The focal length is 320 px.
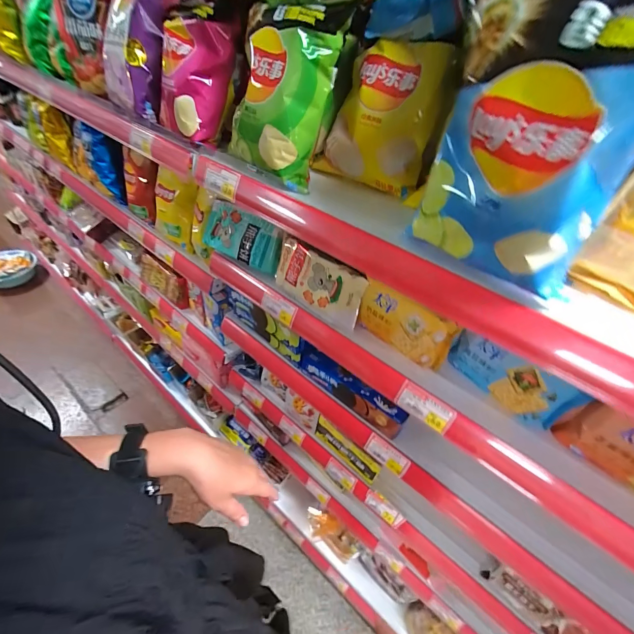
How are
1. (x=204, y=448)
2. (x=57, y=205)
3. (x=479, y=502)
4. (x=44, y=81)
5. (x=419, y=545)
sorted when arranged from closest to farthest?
(x=204, y=448)
(x=479, y=502)
(x=419, y=545)
(x=44, y=81)
(x=57, y=205)

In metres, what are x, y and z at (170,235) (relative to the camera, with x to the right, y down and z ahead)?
(-0.327, -0.181, 0.718)

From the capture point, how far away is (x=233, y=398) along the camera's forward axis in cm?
100.6

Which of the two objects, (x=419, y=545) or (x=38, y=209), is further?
(x=38, y=209)

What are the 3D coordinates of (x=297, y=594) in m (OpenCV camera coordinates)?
(-0.061, 0.861, 1.001)

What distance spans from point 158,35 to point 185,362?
2.889 ft

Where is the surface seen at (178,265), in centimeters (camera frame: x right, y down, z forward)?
(-31.2, -11.5, 72.7)

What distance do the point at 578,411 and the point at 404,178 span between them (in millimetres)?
354

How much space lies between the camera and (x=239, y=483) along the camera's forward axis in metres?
0.384

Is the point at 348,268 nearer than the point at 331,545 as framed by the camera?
Yes

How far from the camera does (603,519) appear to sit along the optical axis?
354mm

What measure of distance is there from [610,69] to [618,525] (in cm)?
43.1

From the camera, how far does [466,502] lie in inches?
20.30

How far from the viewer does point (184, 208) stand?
677 millimetres

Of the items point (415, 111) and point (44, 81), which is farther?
point (44, 81)

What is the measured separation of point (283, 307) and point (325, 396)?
200 millimetres

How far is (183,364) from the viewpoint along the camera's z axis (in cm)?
111.2

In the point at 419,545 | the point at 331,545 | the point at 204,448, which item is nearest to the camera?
the point at 204,448

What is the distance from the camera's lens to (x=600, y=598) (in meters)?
0.426

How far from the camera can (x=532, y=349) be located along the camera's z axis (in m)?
0.301

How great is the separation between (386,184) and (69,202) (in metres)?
1.306

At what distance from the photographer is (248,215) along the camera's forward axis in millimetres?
559

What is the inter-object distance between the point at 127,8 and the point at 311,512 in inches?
44.48
